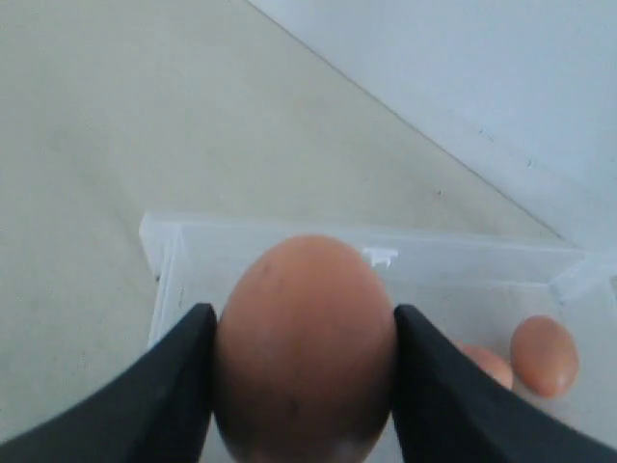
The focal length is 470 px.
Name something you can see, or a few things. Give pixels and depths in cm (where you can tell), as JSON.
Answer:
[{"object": "clear box", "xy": [463, 260]}, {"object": "brown egg", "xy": [304, 346], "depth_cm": 8.5}]

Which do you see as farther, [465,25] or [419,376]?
[465,25]

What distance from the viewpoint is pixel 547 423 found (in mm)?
70

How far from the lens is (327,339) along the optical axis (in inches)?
3.40

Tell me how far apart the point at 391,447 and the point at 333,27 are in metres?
0.41

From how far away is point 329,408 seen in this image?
0.278 feet

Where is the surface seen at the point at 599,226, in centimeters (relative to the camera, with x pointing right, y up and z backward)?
(25.6, -1.2, -42.2)

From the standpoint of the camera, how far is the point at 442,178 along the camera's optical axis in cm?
47.2

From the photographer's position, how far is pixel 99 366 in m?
0.33

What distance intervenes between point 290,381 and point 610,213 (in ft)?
1.37

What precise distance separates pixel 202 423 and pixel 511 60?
387 millimetres

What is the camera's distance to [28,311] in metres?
0.34

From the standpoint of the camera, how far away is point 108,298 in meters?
0.35

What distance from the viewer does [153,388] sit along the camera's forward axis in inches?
3.11

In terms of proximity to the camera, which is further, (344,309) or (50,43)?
(50,43)

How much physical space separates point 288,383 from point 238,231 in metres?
0.25

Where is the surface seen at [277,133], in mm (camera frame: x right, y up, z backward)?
(-30, 80, -477)

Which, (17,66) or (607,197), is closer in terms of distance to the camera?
(607,197)
